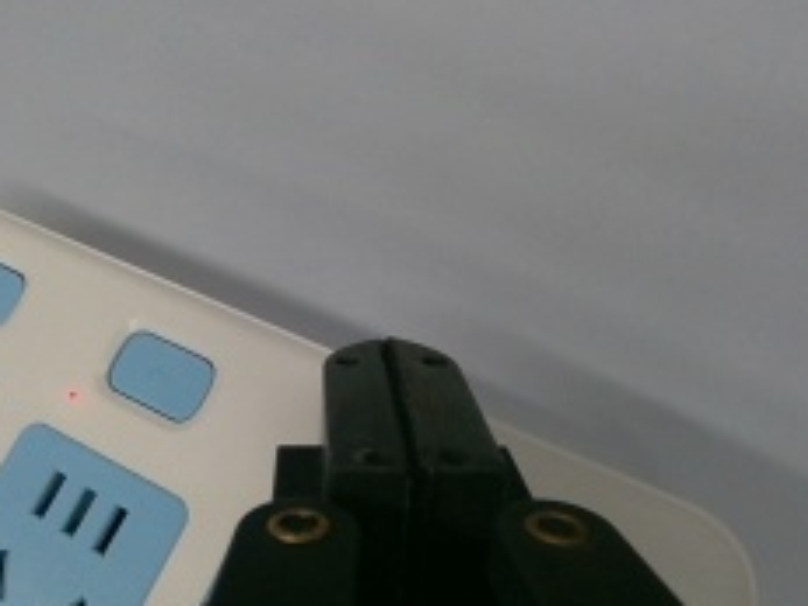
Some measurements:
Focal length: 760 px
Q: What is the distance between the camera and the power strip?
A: Around 12.7 cm
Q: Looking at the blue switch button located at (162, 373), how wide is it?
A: Around 1.1 cm
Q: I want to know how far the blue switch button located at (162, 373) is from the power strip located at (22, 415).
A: Around 2.5 cm
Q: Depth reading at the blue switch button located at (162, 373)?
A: Around 12.4 cm
